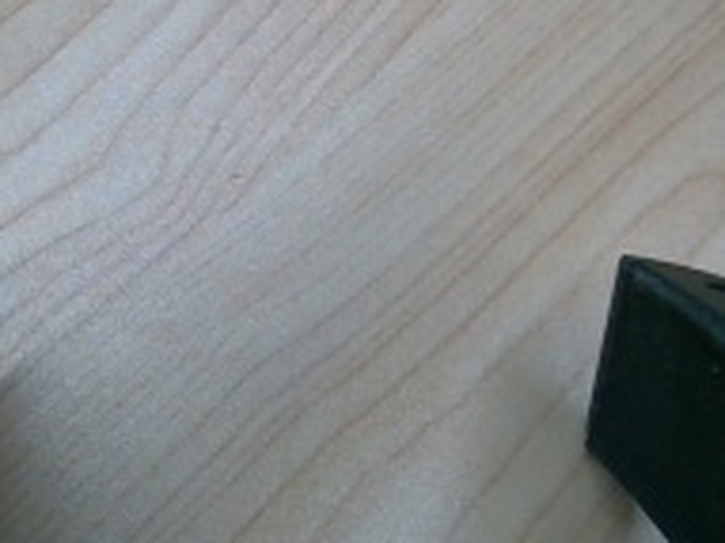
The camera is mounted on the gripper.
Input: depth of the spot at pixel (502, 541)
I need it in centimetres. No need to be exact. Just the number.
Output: 10
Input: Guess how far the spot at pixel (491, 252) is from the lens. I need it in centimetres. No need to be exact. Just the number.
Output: 12
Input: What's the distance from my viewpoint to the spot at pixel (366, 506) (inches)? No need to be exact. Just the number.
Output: 4
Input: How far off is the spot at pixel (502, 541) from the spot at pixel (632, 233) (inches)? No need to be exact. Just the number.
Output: 2
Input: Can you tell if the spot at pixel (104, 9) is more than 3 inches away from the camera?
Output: yes
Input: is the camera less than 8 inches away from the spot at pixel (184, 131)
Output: yes
